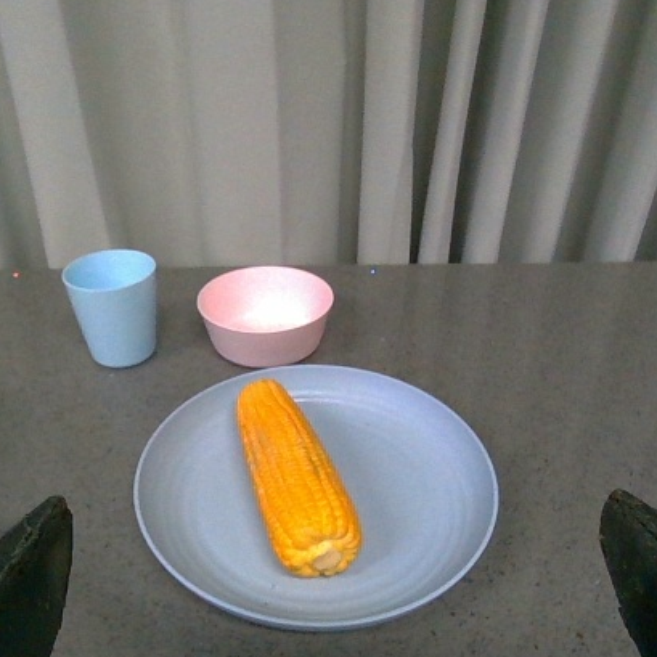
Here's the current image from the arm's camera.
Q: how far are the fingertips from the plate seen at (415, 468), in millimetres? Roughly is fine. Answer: 349 millimeters
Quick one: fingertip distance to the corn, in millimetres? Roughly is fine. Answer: 258 millimeters
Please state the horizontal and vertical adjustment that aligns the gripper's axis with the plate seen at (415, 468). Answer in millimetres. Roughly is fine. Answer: right: 82 millimeters, down: 208 millimeters
